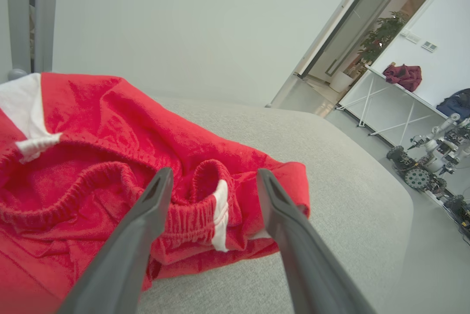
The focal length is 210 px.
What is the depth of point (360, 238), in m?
0.359
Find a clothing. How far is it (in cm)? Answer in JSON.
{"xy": [403, 75], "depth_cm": 262.8}
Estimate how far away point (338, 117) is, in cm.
294.1
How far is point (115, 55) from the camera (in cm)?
58.0
